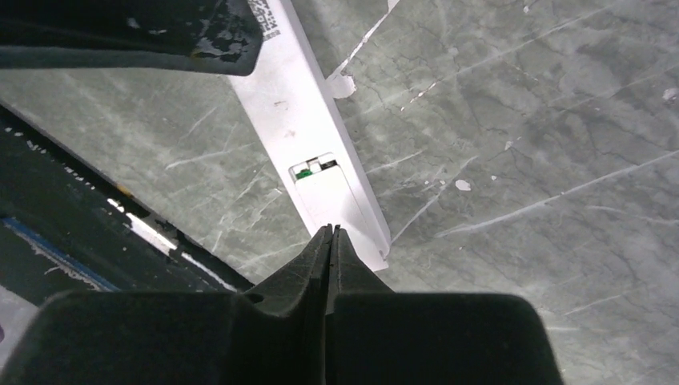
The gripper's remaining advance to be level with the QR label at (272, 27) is 5.7 centimeters.
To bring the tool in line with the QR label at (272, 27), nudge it left.
